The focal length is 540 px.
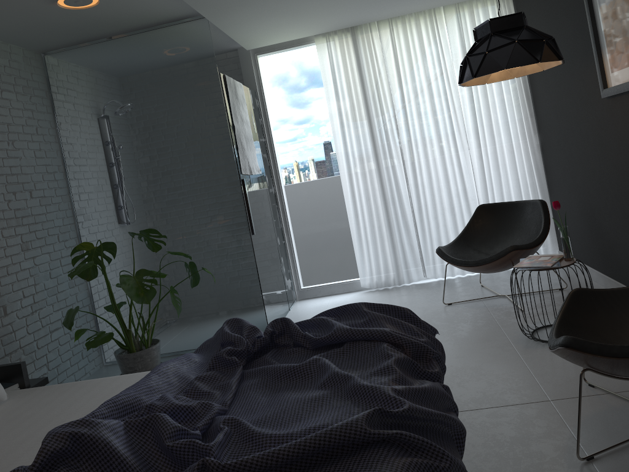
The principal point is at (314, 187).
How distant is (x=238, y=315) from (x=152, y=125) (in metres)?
1.62

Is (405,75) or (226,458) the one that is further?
(405,75)

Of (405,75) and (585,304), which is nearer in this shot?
(585,304)

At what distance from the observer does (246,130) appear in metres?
4.59

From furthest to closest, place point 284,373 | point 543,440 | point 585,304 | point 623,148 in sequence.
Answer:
point 623,148 → point 585,304 → point 543,440 → point 284,373

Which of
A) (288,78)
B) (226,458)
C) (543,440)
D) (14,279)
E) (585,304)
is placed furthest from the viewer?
(288,78)

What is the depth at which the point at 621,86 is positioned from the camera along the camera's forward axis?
3030mm

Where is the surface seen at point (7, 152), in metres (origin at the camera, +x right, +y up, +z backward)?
(-2.11, 0.24, -3.72)

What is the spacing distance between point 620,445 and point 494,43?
2.02 metres

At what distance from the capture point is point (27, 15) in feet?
11.4

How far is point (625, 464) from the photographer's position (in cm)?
192

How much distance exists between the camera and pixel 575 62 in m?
3.73

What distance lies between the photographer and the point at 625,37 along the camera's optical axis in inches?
116

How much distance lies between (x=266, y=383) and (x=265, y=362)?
195mm

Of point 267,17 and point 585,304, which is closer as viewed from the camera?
point 585,304

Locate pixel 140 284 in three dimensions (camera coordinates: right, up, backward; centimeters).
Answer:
(-105, -58, -327)

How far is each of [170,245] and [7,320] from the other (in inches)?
48.1

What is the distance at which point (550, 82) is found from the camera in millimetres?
4335

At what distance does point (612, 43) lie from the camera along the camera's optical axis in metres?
3.11

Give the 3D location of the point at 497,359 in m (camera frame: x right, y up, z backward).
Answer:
(1.03, -0.96, -3.03)

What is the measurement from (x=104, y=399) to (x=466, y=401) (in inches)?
65.1

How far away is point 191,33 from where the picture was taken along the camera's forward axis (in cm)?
416

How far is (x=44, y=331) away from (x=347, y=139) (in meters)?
3.01
